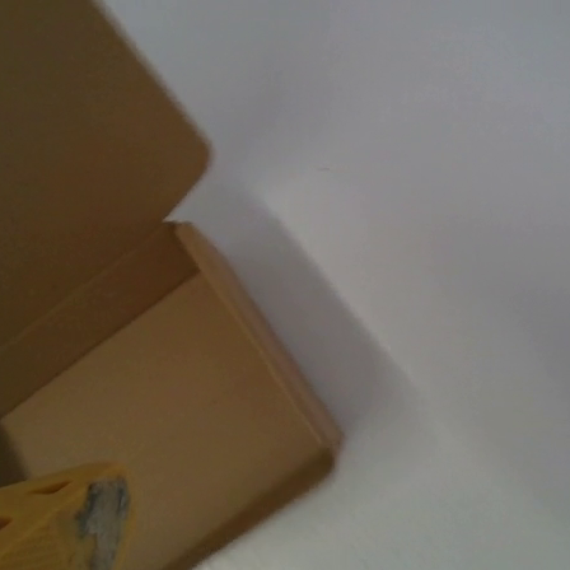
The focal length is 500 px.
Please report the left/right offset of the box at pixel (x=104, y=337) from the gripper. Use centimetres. left 11.4 centimetres
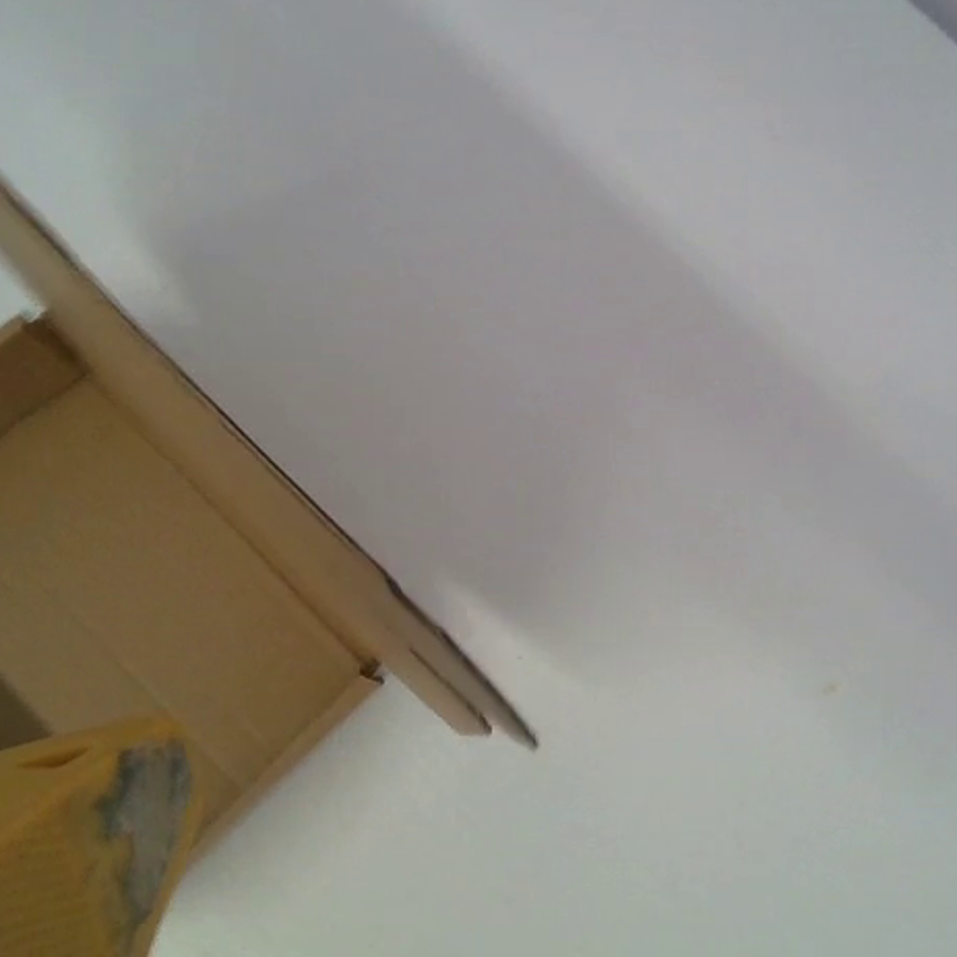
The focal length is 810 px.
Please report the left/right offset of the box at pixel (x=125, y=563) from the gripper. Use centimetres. left 15.5 centimetres
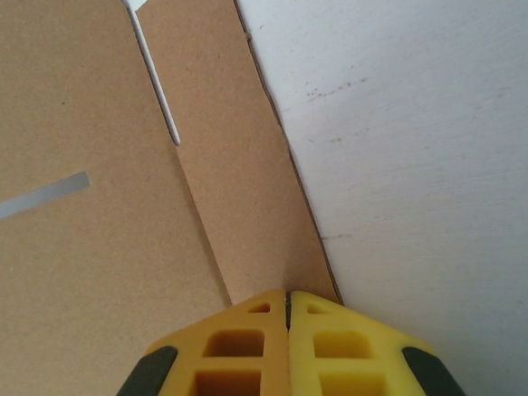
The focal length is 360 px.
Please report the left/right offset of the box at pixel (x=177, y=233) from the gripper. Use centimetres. left 3.7 centimetres
